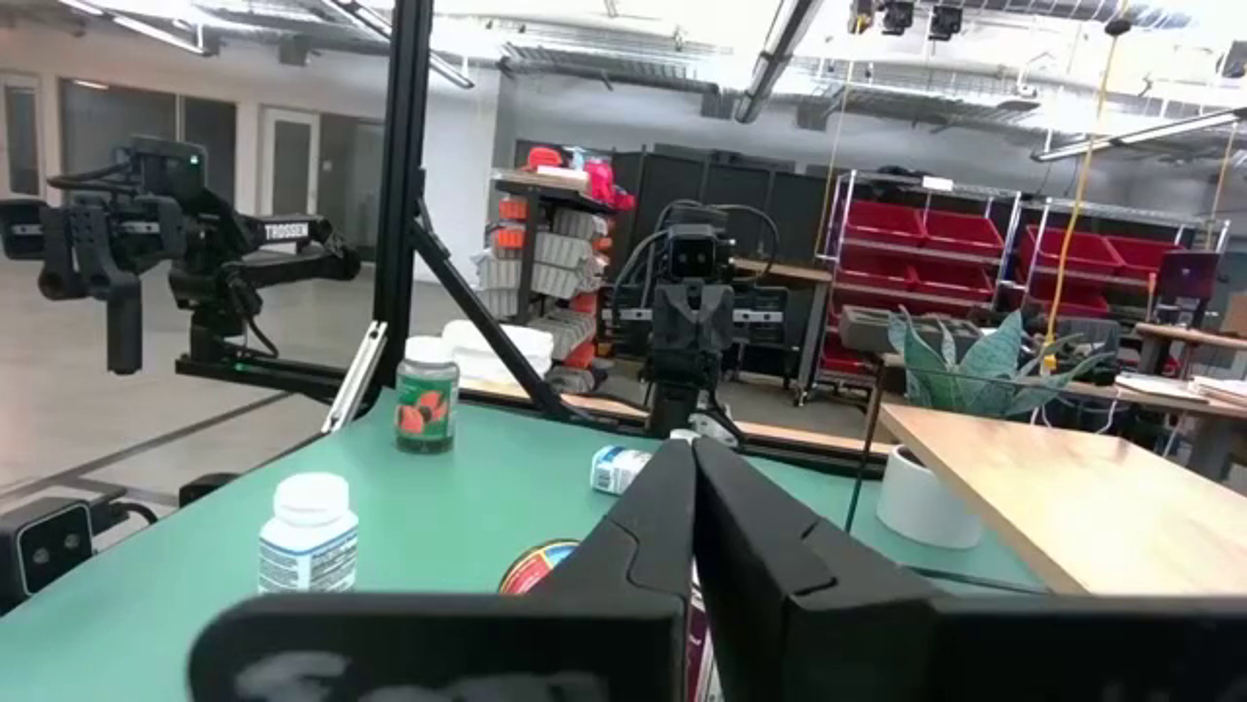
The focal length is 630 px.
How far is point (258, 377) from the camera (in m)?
0.801
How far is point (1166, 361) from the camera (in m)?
3.146
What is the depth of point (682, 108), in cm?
482.2
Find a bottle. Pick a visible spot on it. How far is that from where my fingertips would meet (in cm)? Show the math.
Where the fingertips would meet: at (687, 461), depth ≈ 10.9 cm
Bottle: at (425, 381), depth ≈ 63.4 cm
Forward = object depth − fingertip depth = 63.4 − 10.9 = 52.5 cm
Right of the fingertips ≈ -21.2 cm
Down from the fingertips ≈ 0.9 cm
Straight-line distance = √(forward² + right² + down²) = √(52.5² + (-21.2)² + 0.9²) = 56.6 cm
